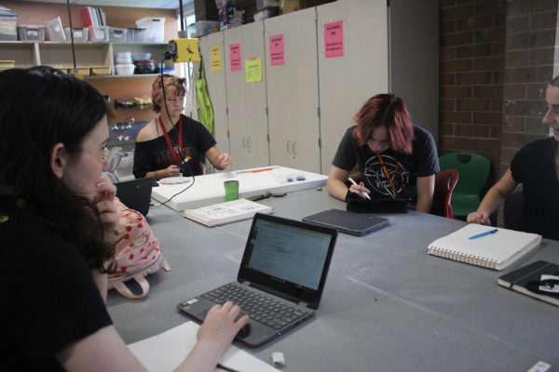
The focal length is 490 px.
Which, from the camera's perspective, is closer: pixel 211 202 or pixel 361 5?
pixel 211 202

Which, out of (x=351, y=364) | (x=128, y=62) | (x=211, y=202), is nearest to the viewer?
(x=351, y=364)

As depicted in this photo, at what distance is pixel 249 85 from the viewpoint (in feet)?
14.3

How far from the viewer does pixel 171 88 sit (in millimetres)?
2979

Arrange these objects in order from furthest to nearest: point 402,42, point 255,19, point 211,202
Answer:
point 255,19, point 402,42, point 211,202

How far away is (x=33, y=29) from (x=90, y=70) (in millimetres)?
661

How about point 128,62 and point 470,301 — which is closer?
point 470,301

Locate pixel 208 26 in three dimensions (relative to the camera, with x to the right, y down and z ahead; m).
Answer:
(-0.73, -1.63, 4.97)

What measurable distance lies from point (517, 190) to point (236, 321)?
1.67m

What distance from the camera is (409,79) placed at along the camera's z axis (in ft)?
10.5

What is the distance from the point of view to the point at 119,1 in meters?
5.54

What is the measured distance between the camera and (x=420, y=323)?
110 cm

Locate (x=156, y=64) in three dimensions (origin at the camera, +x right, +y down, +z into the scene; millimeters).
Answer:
(-1478, -1456, 5820)

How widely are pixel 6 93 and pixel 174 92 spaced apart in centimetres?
225

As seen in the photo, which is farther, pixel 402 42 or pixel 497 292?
pixel 402 42

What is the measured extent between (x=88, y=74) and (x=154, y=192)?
11.2 feet

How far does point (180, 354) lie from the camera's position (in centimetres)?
101

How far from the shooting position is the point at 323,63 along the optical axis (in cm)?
355

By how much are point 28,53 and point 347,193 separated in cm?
453

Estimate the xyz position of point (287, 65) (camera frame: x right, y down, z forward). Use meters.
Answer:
(0.06, -0.96, 3.88)

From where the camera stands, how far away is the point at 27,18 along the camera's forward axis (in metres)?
5.25

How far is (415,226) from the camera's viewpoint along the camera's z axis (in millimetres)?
1809

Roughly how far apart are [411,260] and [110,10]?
543 centimetres
